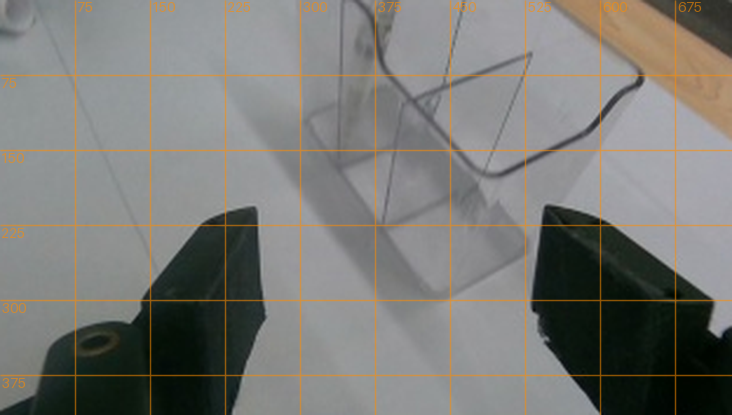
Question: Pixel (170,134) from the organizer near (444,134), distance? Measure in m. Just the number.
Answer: 0.17

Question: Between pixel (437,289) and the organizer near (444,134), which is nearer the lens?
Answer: organizer near (444,134)

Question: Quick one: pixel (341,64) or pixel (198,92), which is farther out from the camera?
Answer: pixel (198,92)

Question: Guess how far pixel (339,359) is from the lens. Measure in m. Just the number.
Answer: 0.20

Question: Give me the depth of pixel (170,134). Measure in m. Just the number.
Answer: 0.27

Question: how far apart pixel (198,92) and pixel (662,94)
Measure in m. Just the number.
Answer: 0.27

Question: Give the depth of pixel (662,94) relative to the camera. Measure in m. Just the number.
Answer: 0.31

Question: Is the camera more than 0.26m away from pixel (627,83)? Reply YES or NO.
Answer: NO

